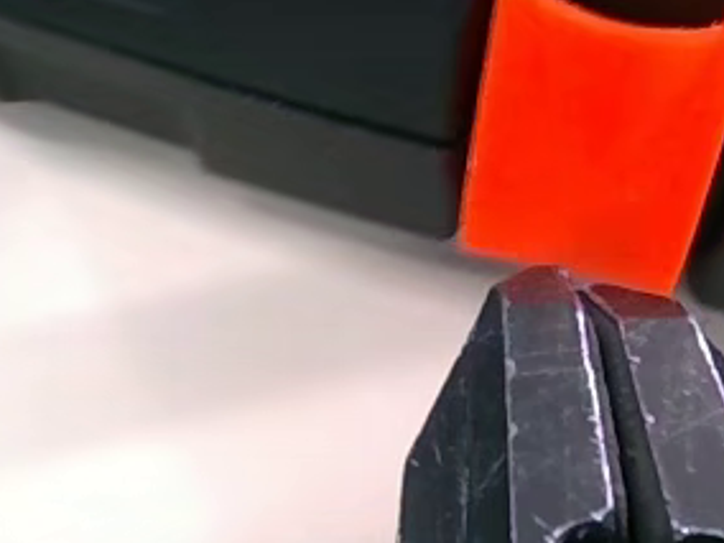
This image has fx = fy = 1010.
Q: Estimate how far from the lens the surface at (154, 518) is. Give it in meters. Number only.
A: 0.138
Q: How far does the camera sit from the surface at (557, 251) in meters? Number only.
A: 0.121
Q: Is the surface at (258, 238) out past 0.38 metres from the camera? Yes or no?
A: no
Q: Distance, the surface at (528, 325) to the surface at (557, 251) in meters? Number only.
A: 0.042
